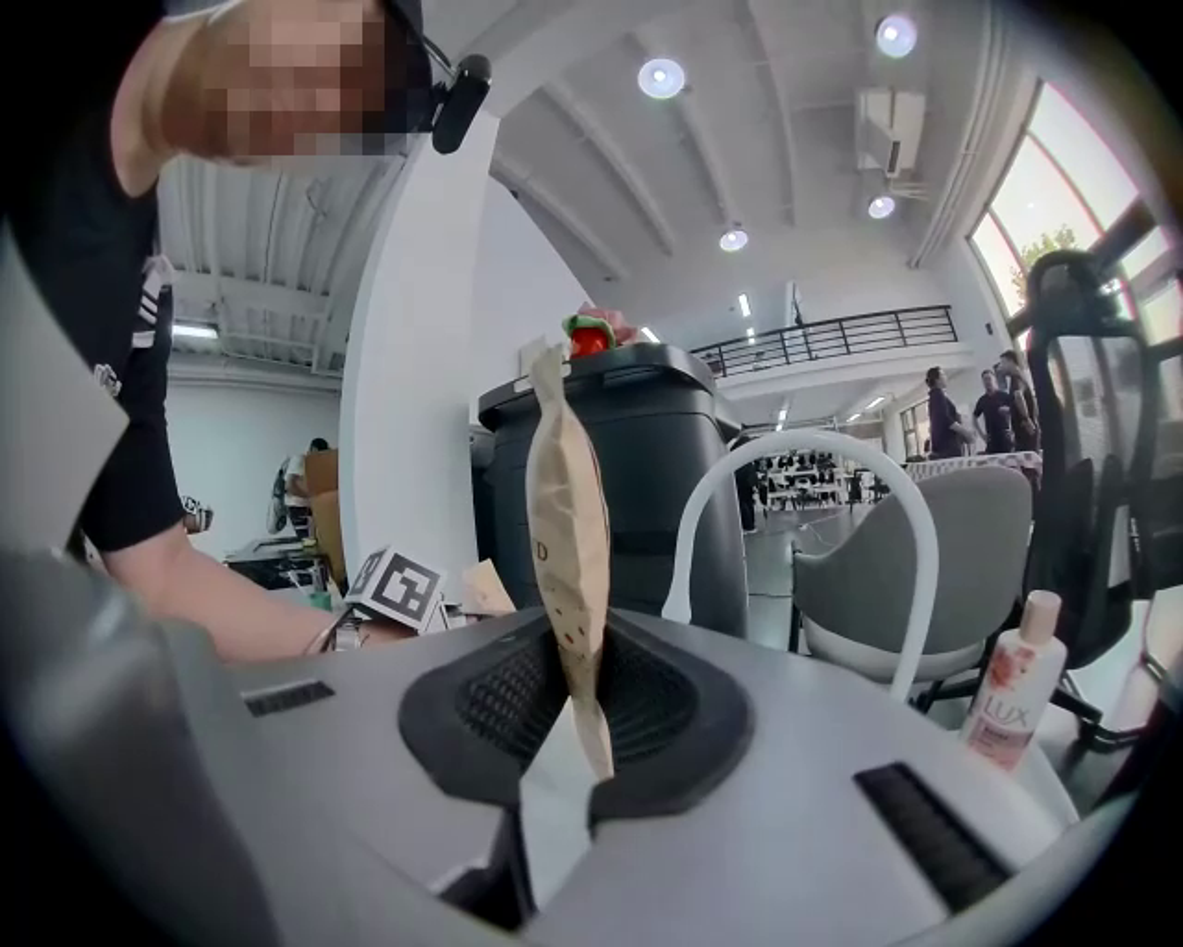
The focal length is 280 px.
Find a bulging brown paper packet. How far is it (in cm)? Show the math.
Position in the image: (564, 494)
Opposite edges: (534, 569), (609, 559)
Size in the image = √((609 − 534)² + (569 − 559)²) = 76 px
Actual size ≈ 2.5 cm
Distance from the camera = focal length × actual size / size in the image = 280 × 2.5 / 76 = 9.2 cm
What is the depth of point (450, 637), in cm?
7.6
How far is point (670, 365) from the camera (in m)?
0.418
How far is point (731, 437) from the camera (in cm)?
50.5
